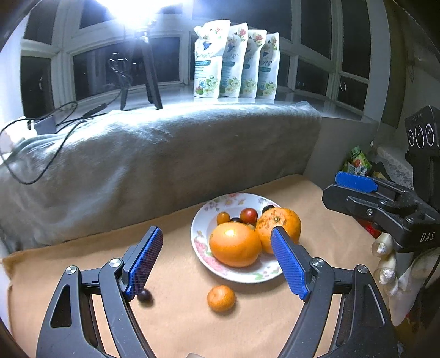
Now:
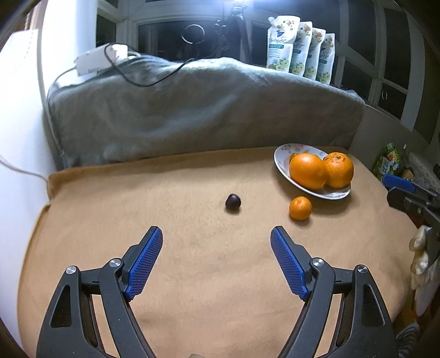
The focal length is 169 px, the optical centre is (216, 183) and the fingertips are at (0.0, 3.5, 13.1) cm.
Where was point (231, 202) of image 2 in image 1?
[141, 298]
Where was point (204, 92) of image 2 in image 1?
[91, 169]
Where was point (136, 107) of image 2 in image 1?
[38, 199]
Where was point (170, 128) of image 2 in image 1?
[73, 216]
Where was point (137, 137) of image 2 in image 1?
[51, 226]
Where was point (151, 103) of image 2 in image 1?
[48, 193]
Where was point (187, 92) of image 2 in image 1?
[75, 173]
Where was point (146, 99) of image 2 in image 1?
[43, 190]
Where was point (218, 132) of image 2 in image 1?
[121, 211]
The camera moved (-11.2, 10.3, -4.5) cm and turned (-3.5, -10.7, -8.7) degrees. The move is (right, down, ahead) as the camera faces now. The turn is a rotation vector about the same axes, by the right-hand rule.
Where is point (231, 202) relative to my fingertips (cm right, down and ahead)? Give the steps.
Match in image 1: (141, 298)
Lens distortion: too large to triangulate
Estimated depth ≈ 24.6 cm
Right of the camera = (x - centre x) × depth / focal length = (231 - 216) × 24.6 / 169 = 2.2 cm
Down from the camera = (y - centre y) × depth / focal length = (202 - 183) × 24.6 / 169 = 2.8 cm
From the fingertips = (right, down, depth) - fingertips = (2.2, 2.8, 24.6) - (0.0, 3.5, 13.1) = (2.2, -0.7, 11.5) cm
Would the fingertips close on that exact spot? no
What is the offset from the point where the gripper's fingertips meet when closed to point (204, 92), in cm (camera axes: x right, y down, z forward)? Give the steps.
Match in image 1: (91, 169)
Lens distortion: too large to triangulate
Estimated depth ≈ 26.3 cm
Right of the camera ≈ -2.2 cm
Down from the camera ≈ -15.7 cm
From the fingertips = (right, down, depth) - fingertips = (-2.2, -15.7, 26.3) - (0.0, 3.5, 13.1) = (-2.2, -19.2, 13.2) cm
Would the fingertips close on that exact spot? no
